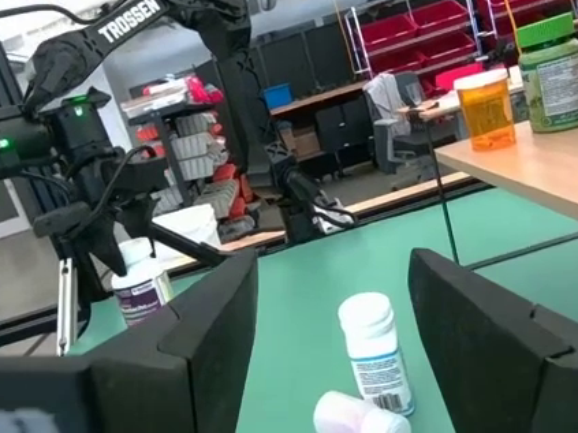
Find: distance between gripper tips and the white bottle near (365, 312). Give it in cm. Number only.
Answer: 22.6
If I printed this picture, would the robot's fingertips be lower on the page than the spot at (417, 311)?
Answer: no
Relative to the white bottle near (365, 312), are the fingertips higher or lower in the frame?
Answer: higher
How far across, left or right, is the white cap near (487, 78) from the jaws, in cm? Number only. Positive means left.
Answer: -16.4
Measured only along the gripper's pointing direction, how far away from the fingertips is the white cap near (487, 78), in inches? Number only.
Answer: 12.0
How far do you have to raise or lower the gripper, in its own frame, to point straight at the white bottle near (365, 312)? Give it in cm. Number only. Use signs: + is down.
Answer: 14.0
